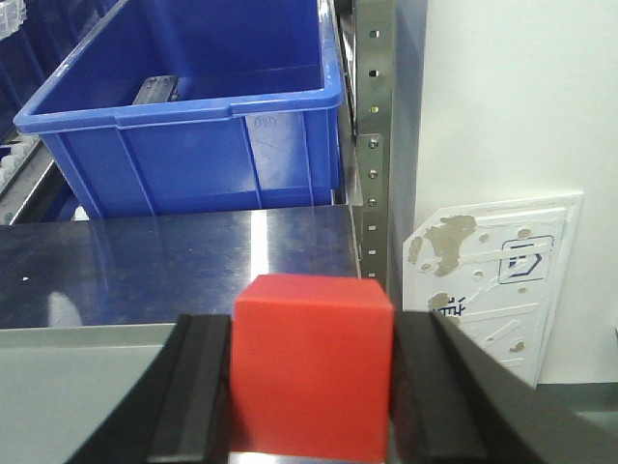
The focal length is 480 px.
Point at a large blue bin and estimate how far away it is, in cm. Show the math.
Location: (245, 140)
Edges: (19, 112), (342, 98)
Span in pixels = √((342 − 19)² + (112 − 98)²) = 323 px
Real span ≈ 33.7 cm
Distance = focal length × real span / span in pixels = 480 × 33.7 / 323 = 50.1 cm
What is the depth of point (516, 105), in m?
0.738
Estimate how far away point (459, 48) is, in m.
0.691
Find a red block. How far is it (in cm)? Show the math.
Location: (312, 335)
Edges: (230, 362), (389, 371)
Span in pixels = √((389 − 230)² + (371 − 362)²) = 159 px
Real span ≈ 3.2 cm
Distance = focal length × real span / span in pixels = 480 × 3.2 / 159 = 9.7 cm
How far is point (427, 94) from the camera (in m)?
0.726
